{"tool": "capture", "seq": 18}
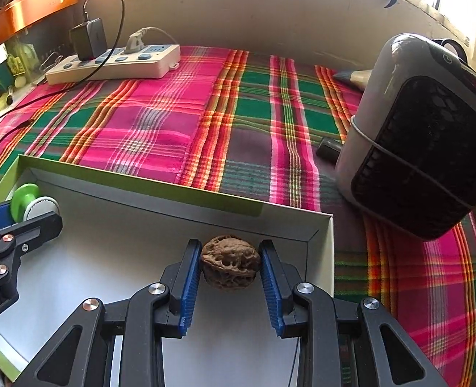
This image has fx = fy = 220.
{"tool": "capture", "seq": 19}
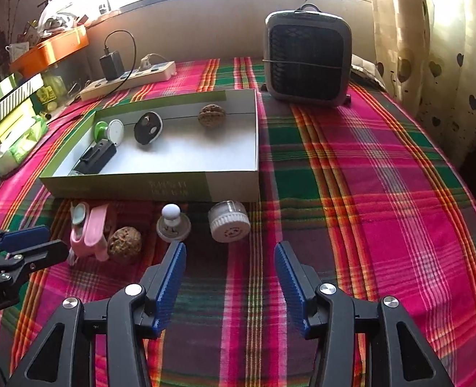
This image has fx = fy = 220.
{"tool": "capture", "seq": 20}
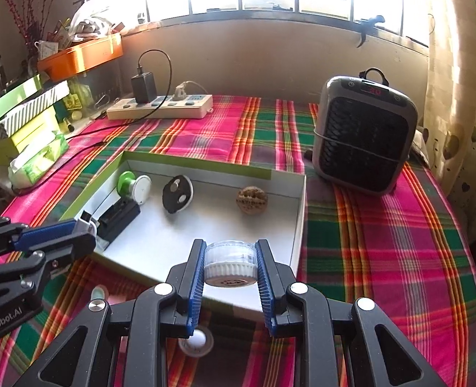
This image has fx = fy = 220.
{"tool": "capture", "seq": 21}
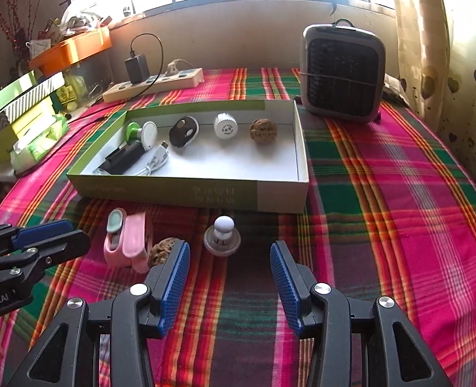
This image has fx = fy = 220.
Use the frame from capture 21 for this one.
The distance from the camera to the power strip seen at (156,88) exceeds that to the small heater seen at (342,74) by twenty centimetres.
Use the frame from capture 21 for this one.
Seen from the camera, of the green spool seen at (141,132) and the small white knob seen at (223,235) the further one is the green spool.
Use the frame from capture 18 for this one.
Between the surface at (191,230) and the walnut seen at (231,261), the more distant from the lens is the surface at (191,230).
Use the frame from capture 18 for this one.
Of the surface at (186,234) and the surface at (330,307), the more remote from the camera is the surface at (186,234).
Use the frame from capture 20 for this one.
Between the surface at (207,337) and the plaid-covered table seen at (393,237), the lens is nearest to the surface at (207,337).
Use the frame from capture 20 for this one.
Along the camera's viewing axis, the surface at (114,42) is forty-four centimetres out.
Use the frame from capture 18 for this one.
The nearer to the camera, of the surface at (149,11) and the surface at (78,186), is the surface at (78,186).
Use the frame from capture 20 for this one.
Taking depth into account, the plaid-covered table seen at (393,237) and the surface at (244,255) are twenty centimetres apart.
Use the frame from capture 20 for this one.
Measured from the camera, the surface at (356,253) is twenty centimetres away.
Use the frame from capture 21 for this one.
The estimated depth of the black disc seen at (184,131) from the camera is twenty-five centimetres.
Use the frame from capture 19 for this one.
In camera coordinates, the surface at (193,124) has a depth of twenty-seven centimetres.
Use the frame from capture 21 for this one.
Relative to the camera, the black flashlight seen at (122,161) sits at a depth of twenty-two centimetres.
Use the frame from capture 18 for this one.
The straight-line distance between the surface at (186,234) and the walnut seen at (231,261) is four centimetres.
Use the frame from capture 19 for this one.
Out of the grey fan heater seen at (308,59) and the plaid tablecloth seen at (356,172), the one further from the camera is the grey fan heater.
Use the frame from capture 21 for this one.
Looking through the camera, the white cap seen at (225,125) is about twenty-five centimetres away.
